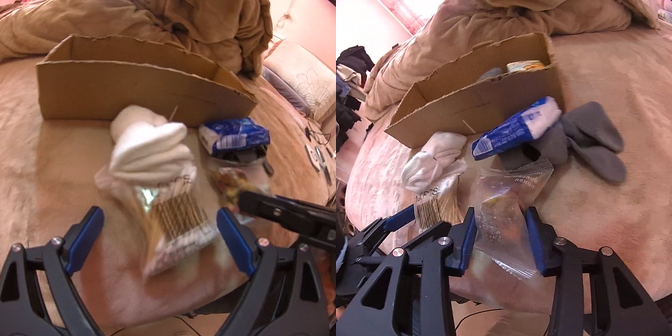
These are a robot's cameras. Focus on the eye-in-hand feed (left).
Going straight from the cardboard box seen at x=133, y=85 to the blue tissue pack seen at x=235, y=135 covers 103 mm.
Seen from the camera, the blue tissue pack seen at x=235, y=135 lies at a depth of 139 mm.
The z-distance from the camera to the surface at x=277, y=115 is 407 mm.
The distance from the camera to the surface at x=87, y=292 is 77 mm.
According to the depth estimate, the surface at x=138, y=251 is 106 mm from the camera.
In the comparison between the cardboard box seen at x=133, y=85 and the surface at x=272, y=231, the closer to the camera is the cardboard box seen at x=133, y=85.
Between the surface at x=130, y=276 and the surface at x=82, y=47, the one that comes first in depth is the surface at x=130, y=276.
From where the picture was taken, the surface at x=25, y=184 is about 90 mm away.
